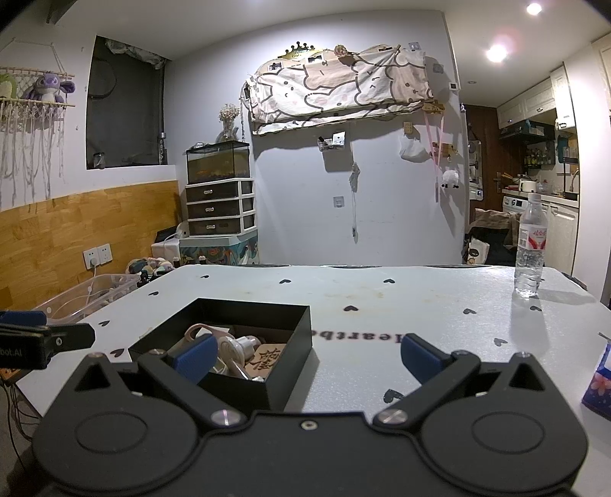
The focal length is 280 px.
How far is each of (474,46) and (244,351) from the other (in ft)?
7.496

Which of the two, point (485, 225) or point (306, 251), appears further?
point (306, 251)

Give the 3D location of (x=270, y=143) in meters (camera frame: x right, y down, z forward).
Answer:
(-0.223, -0.660, 1.442)

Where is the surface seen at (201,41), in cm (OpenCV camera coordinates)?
(-68.9, -139.8, 126.7)

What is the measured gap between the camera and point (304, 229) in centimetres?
153.9

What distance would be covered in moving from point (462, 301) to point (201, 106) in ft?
5.626

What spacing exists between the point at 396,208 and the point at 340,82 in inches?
28.19

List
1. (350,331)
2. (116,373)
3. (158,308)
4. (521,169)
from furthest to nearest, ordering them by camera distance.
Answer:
1. (521,169)
2. (158,308)
3. (350,331)
4. (116,373)

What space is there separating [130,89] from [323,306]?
5.606 feet

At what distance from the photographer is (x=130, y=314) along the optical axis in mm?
546

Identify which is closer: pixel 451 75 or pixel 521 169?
pixel 451 75

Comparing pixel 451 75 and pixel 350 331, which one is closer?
pixel 350 331

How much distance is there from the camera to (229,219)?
1387mm

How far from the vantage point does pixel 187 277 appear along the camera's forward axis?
2.597 feet

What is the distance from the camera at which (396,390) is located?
0.312 m

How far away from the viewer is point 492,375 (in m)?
0.071

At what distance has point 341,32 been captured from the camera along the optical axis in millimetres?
1147

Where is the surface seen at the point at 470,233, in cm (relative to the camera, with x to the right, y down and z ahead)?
(80.3, -16.3, 127.4)

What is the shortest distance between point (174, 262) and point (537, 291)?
5.040 ft

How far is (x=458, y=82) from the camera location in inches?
43.12

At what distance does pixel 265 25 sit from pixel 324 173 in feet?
3.315

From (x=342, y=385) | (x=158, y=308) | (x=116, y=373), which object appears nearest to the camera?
(x=116, y=373)

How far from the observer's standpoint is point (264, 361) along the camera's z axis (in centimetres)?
35.5
